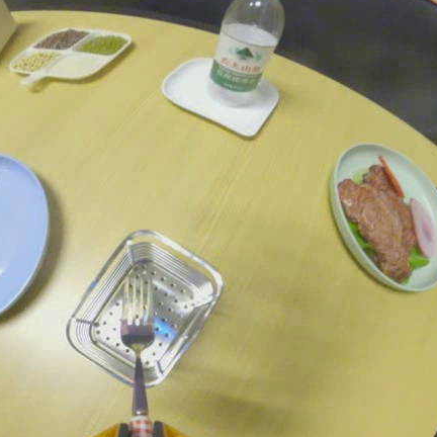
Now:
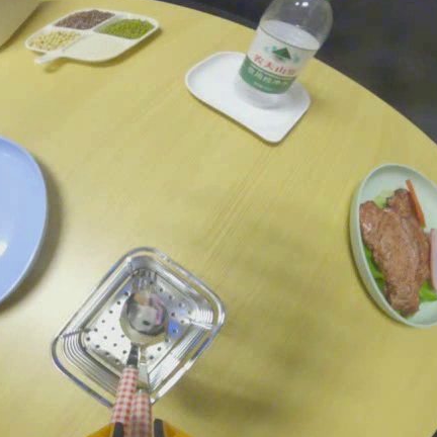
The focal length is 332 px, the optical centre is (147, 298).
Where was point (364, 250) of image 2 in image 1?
[349, 224]
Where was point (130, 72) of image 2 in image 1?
[111, 85]
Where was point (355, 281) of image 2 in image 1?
[345, 256]
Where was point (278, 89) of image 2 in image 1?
[247, 87]
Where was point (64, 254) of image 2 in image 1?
[67, 258]
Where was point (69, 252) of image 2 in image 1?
[71, 256]
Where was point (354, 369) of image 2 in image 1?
[359, 341]
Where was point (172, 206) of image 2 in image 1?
[163, 204]
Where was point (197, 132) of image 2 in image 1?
[177, 135]
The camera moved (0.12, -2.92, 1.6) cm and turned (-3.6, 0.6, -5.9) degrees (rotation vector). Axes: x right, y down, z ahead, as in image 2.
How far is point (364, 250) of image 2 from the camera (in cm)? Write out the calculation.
Match in image 1: (349, 224)
Lens distortion: too large to triangulate
Depth by eye: about 28.6 cm
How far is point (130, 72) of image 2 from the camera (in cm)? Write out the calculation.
Match in image 1: (111, 85)
Lens distortion: too large to triangulate
Depth by eye: about 31.3 cm
